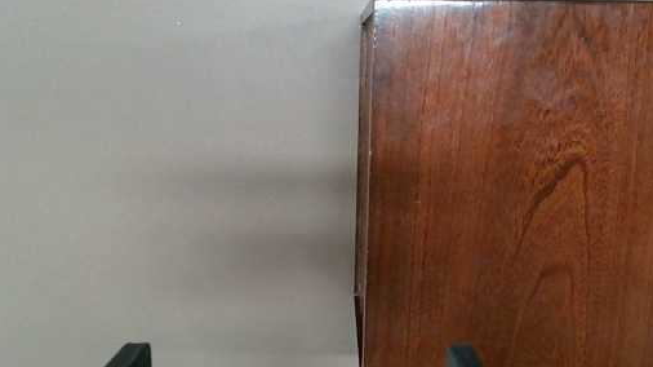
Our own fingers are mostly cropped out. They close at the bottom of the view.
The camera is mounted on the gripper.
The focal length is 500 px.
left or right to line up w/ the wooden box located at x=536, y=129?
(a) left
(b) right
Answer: (b)
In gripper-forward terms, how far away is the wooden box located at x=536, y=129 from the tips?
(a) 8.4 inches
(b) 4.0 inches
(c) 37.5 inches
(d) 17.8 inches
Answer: (a)
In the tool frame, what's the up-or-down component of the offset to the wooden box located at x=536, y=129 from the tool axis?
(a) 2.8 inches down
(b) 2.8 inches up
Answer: (b)
